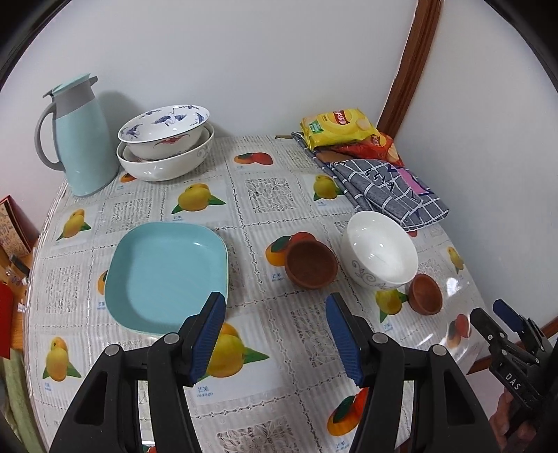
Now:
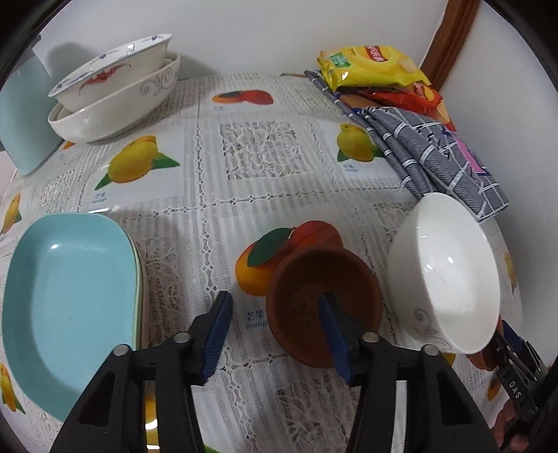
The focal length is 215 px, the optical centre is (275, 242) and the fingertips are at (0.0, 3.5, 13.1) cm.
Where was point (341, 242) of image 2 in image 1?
[315, 239]
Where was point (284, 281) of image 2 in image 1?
[290, 257]
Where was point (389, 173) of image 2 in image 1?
[346, 204]
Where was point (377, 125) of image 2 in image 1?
[339, 174]
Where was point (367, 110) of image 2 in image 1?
[333, 165]
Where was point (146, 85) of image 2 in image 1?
[200, 151]
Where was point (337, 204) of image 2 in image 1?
[314, 224]
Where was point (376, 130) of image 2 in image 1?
[338, 177]
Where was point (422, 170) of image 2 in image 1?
[367, 200]
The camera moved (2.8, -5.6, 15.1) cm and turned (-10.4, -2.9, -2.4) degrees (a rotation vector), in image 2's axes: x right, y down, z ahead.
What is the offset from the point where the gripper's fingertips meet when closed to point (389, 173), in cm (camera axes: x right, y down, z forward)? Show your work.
In image 1: (346, 204)
Lens distortion: too large to triangulate
Estimated depth ≈ 21.6 cm
Right of the camera ≈ 13.3 cm
Down from the camera ≈ -8.1 cm
From the fingertips = (right, down, depth) - fingertips = (13.3, -8.1, 21.6) - (0.0, 3.5, 13.1) = (13.3, -11.6, 8.5) cm
Between the fingers? no
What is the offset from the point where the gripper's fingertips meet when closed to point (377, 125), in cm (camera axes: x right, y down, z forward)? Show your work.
In image 1: (339, 174)
Lens distortion: too large to triangulate
Estimated depth ≈ 21.4 cm
Right of the camera ≈ 12.7 cm
Down from the camera ≈ -14.5 cm
From the fingertips = (right, down, depth) - fingertips = (12.7, -14.5, 21.4) - (0.0, 3.5, 13.1) = (12.7, -18.0, 8.3) cm
Between the fingers? no
